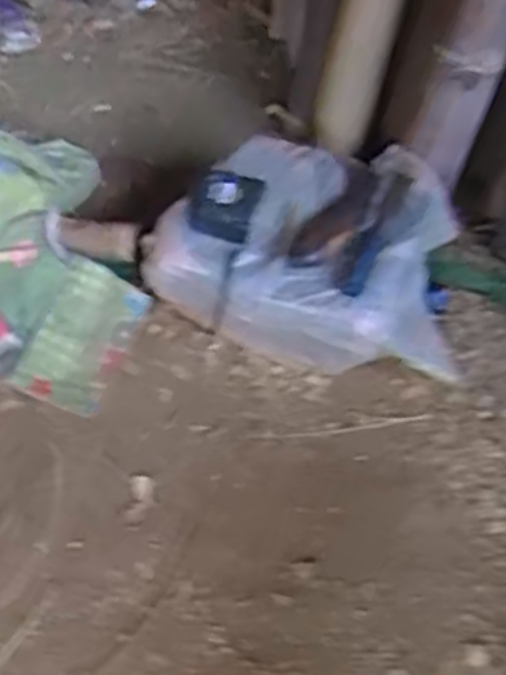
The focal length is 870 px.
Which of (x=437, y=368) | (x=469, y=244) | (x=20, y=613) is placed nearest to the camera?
(x=20, y=613)

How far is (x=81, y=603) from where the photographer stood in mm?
853

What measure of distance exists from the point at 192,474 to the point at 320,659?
0.814 ft

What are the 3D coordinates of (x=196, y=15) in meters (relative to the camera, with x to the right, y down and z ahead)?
(-0.096, -0.514, 1.481)

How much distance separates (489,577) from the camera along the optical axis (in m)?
0.925

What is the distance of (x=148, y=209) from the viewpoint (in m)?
1.257

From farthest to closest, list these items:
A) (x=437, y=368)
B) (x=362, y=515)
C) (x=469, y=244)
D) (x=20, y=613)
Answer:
(x=469, y=244) > (x=437, y=368) > (x=362, y=515) > (x=20, y=613)

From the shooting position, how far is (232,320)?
105.9 cm

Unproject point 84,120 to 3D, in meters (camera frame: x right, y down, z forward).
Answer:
(-0.250, -0.314, 1.311)

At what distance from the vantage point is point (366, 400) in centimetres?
106.1

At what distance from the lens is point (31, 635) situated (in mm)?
821

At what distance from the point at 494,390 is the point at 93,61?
2.858 feet

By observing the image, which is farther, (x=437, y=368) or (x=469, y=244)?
(x=469, y=244)

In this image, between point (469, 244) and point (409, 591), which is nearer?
point (409, 591)

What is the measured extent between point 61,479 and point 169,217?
34.0cm

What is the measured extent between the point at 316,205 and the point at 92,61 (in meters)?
0.624

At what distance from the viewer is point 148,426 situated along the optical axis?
1.004 m

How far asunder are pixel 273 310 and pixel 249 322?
0.039 metres

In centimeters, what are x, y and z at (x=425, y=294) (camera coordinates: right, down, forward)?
(21.9, -5.0, 114.7)

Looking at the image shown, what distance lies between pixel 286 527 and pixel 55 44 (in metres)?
0.916

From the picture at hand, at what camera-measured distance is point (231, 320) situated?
1.059 meters

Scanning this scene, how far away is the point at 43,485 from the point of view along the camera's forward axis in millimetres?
930

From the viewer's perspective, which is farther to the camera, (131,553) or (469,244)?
(469,244)
